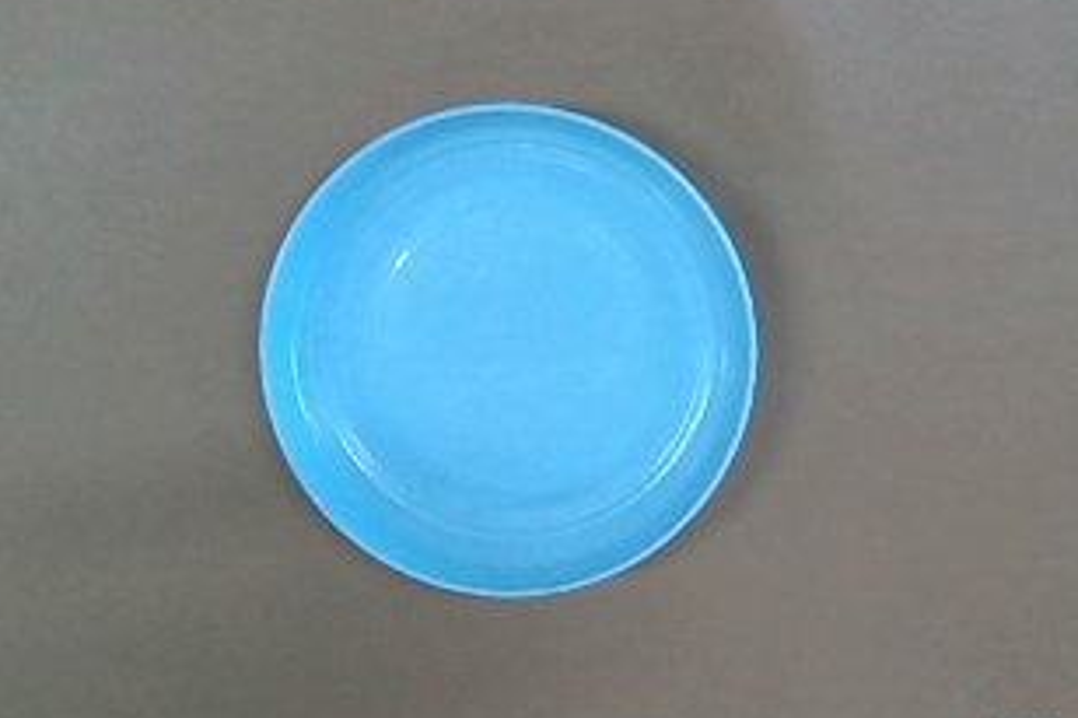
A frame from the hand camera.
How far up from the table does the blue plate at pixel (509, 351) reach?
0.8 in
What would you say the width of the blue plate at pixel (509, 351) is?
7.7 in
